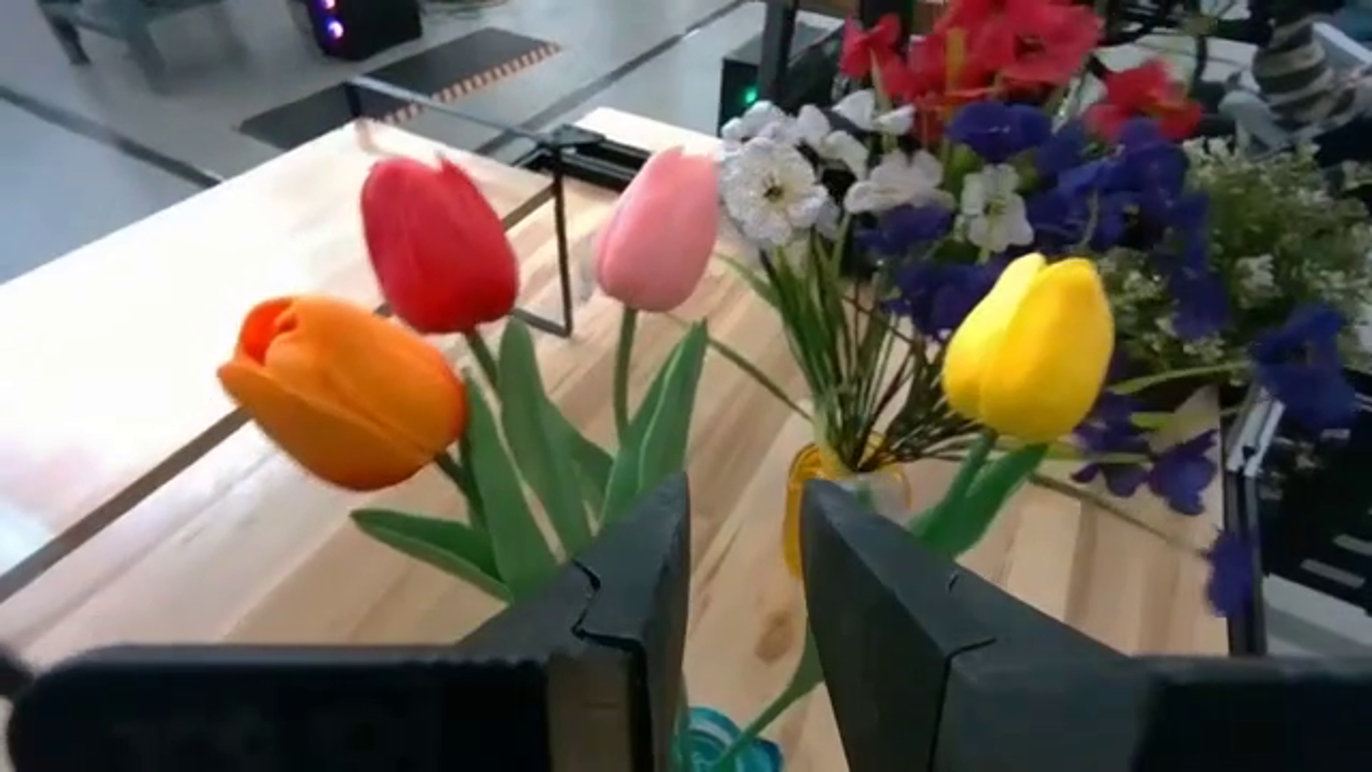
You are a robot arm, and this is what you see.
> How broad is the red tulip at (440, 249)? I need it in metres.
0.033 metres.
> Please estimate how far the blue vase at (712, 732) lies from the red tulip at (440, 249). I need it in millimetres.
208 millimetres.
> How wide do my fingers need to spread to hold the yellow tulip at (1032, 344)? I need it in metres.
0.033 metres.
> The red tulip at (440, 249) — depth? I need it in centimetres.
16.7 centimetres.
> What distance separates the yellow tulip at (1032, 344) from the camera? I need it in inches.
6.2 inches.
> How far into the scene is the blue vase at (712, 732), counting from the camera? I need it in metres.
0.270 metres.
